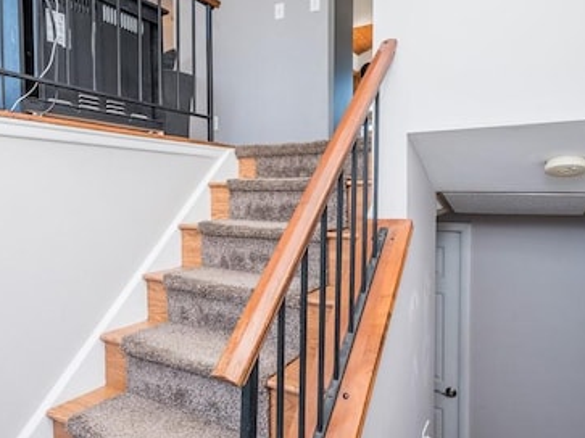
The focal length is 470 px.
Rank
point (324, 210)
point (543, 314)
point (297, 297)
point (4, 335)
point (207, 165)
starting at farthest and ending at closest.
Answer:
point (543, 314), point (207, 165), point (297, 297), point (4, 335), point (324, 210)

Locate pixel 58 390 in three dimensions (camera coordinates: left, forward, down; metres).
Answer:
(0.81, 1.55, 0.59)

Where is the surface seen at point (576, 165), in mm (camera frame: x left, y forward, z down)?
(-964, 1806, -192)

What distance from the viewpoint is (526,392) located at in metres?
3.19

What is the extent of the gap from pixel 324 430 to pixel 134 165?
1203 mm

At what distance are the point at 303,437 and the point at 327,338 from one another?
1.41 feet

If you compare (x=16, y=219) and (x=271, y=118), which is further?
(x=271, y=118)

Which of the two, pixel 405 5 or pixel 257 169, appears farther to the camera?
pixel 257 169

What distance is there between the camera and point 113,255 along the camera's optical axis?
1.77m

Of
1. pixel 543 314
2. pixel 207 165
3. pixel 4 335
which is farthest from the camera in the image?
pixel 543 314

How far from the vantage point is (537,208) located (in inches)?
108

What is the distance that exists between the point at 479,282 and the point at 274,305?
2751mm

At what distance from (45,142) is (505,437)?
3.21m

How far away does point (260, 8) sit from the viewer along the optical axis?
340 cm

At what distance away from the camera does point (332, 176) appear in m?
1.15

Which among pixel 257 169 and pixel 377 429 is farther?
pixel 257 169

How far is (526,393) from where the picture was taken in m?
3.19

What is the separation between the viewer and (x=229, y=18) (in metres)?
3.51

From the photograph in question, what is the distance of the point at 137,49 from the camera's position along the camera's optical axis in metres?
2.14

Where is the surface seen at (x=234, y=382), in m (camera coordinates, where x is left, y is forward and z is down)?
(0.10, 0.77, 0.26)

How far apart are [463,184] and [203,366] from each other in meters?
1.45

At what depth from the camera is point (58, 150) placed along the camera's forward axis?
1523 mm

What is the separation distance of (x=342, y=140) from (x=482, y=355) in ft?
8.45
